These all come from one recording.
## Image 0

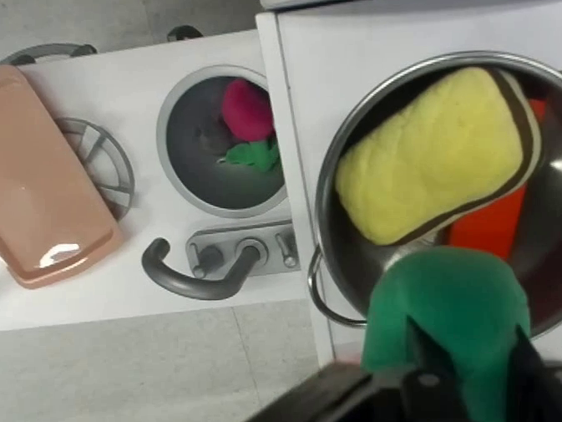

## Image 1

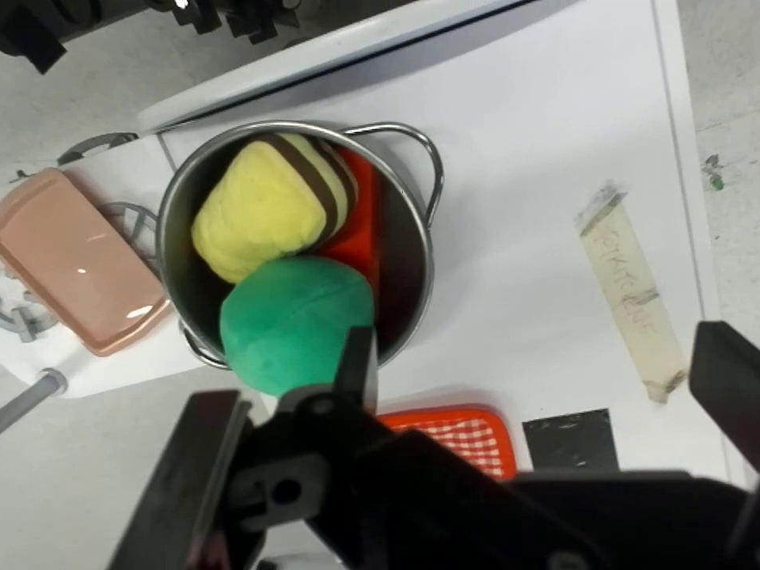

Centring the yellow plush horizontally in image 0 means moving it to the left.
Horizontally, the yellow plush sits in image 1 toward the left.
